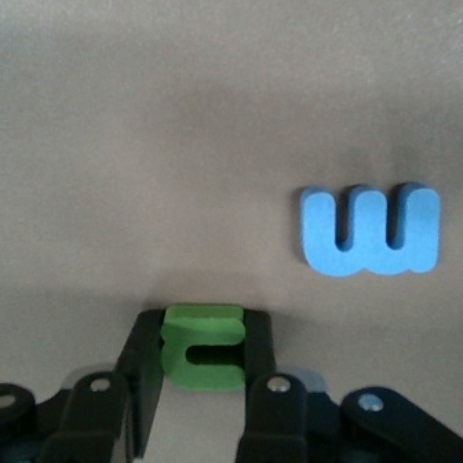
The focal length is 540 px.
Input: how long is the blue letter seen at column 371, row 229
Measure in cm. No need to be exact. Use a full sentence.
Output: The true length of the blue letter seen at column 371, row 229, not its pixel size, is 4 centimetres.
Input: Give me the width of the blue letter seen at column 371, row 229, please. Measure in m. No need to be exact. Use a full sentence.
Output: The true width of the blue letter seen at column 371, row 229 is 0.02 metres.
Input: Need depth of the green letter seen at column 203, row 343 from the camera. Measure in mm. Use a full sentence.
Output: The green letter seen at column 203, row 343 is at a depth of 150 millimetres.
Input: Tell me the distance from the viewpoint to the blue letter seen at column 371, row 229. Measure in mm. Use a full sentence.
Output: The z-distance from the camera to the blue letter seen at column 371, row 229 is 143 millimetres.
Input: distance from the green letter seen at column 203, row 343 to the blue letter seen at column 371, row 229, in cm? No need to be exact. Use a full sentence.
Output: The real-world distance between the green letter seen at column 203, row 343 and the blue letter seen at column 371, row 229 is approximately 6 centimetres.
